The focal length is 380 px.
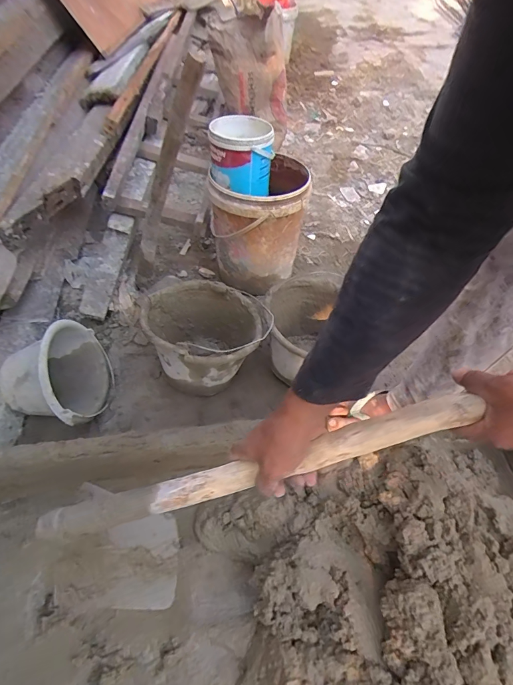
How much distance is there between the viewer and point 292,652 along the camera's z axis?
2.144 feet

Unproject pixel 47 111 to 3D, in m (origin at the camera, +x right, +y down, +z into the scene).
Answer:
(-0.777, -0.858, 1.398)

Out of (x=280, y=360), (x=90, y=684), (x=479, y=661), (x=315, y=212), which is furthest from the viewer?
(x=315, y=212)

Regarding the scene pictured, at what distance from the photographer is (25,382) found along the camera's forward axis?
2.913ft

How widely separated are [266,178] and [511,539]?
41.26 inches

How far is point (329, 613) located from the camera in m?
0.679

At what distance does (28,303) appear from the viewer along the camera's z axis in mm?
1144

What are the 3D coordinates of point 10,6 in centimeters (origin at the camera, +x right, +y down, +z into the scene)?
(-96.3, -131.1, 147.1)

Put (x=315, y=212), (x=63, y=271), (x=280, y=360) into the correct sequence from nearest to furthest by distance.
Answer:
(x=280, y=360), (x=63, y=271), (x=315, y=212)

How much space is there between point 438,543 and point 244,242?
0.874 metres

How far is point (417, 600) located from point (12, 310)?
1.221 metres

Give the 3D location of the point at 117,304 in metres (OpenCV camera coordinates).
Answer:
(-0.453, -0.125, 1.230)

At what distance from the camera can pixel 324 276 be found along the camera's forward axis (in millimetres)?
1086

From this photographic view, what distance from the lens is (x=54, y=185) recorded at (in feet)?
3.786

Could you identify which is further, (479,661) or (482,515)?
(482,515)

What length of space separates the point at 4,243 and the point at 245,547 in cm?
99.3

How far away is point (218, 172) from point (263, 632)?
1.095m

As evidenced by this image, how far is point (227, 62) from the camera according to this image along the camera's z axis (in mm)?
1583

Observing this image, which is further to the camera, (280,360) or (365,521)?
(280,360)

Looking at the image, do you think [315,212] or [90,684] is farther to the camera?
[315,212]

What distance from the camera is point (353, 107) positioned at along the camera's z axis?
2.307 metres

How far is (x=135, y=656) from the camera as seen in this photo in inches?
28.40

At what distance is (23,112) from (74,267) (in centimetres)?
58.5
